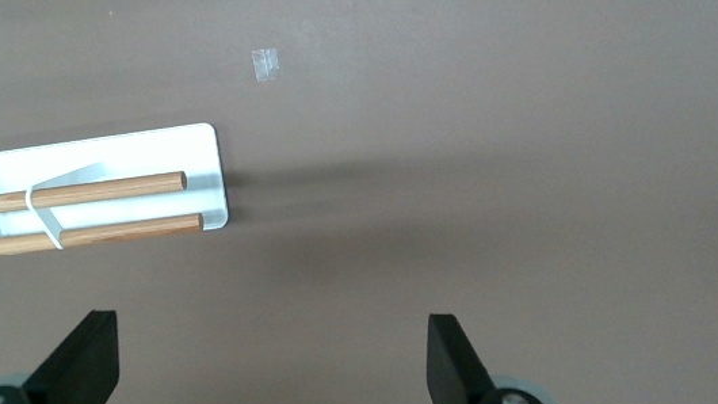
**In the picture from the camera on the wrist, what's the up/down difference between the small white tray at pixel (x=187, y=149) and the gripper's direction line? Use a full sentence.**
Looking through the wrist camera, the vertical separation between the gripper's forward line and the small white tray is 0.6 cm up.

